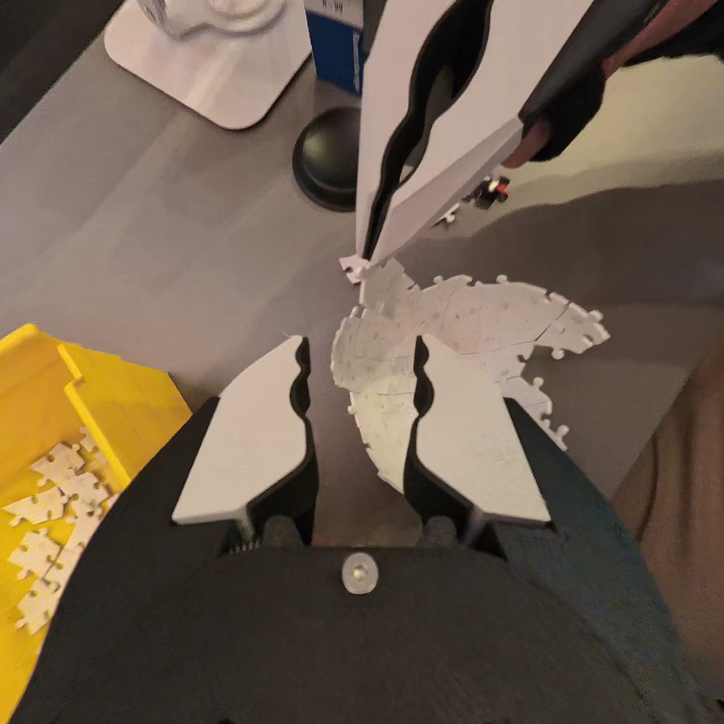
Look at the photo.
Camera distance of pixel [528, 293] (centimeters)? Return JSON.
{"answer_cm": 16.9}
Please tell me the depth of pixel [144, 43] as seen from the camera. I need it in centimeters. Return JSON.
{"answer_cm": 26.8}
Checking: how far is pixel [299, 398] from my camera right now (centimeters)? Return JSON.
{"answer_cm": 9.0}
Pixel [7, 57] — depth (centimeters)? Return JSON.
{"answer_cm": 27.4}
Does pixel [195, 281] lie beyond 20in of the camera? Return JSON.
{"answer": false}
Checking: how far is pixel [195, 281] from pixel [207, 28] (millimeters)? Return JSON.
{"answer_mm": 229}
